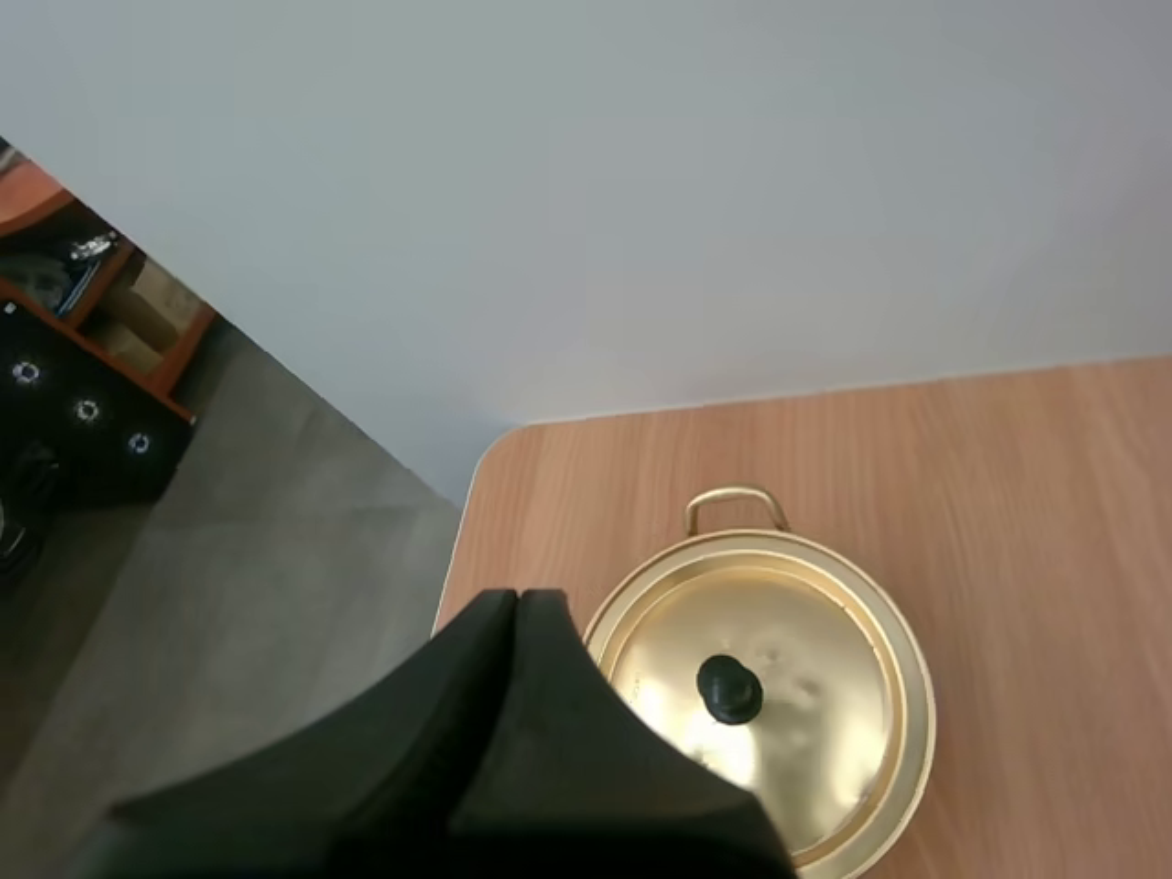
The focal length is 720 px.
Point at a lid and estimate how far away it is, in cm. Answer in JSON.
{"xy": [815, 632], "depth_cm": 33.9}
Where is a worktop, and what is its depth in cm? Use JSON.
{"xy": [1026, 497], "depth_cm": 40.5}
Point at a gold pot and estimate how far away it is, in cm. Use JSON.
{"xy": [920, 704], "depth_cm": 30.4}
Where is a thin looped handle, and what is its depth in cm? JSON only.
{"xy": [737, 493], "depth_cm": 47.3}
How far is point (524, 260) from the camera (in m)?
0.419
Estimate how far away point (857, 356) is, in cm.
45.9
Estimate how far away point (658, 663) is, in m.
0.356
